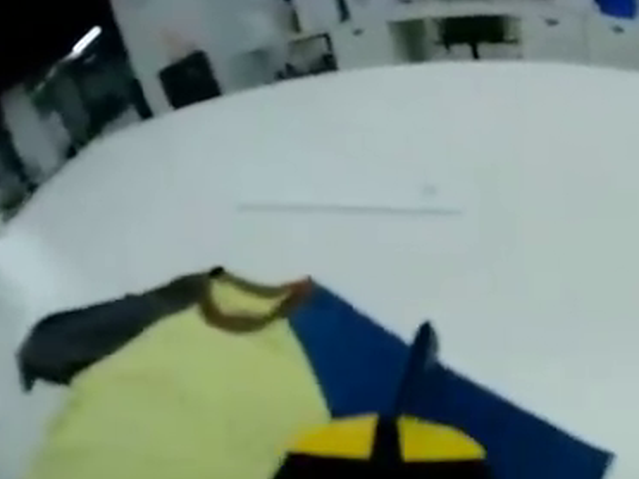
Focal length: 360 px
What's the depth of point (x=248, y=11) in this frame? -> 274.1 cm or so.
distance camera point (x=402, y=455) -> Maybe 8.3 cm.
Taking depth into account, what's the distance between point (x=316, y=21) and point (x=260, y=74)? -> ~90.5 cm
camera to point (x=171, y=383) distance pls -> Around 27.0 cm.
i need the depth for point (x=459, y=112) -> It's 53.2 cm away.
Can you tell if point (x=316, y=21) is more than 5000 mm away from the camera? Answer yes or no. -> No.
